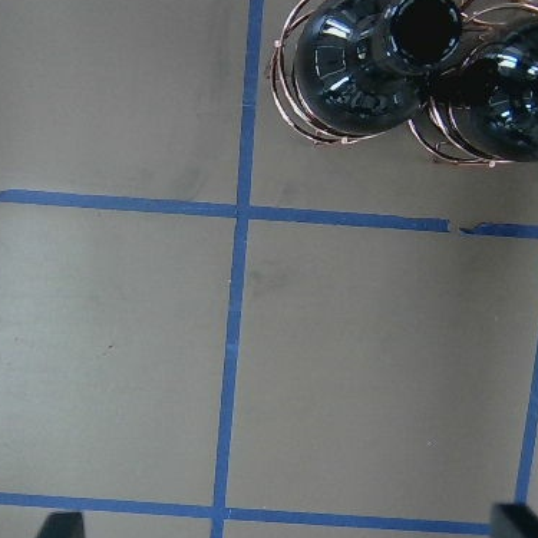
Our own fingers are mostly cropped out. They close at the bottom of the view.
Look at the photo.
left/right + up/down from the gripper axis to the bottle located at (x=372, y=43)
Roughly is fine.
Aligning the claw with the bottle located at (x=372, y=43) in the gripper frame takes 5 cm to the right and 15 cm up.
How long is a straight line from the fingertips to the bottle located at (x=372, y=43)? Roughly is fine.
The distance from the fingertips to the bottle located at (x=372, y=43) is 21 cm.
